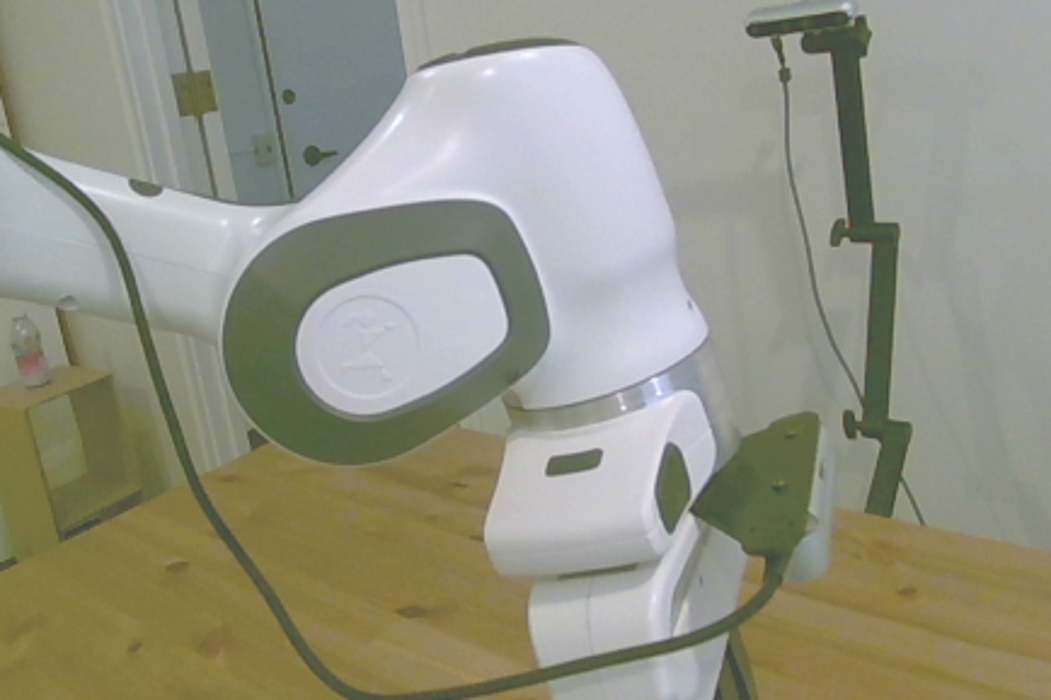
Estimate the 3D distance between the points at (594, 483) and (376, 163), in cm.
13.3
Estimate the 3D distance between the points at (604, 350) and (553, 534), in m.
0.07
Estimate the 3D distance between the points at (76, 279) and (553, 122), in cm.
21.2
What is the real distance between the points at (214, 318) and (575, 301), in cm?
17.3
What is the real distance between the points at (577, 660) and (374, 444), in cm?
9.8
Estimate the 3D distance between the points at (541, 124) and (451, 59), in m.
0.04
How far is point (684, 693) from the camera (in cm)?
32.6
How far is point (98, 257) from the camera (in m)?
0.40
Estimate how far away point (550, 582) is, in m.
0.33
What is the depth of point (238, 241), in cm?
41.6
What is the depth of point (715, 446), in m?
0.35
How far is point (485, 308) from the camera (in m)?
0.31
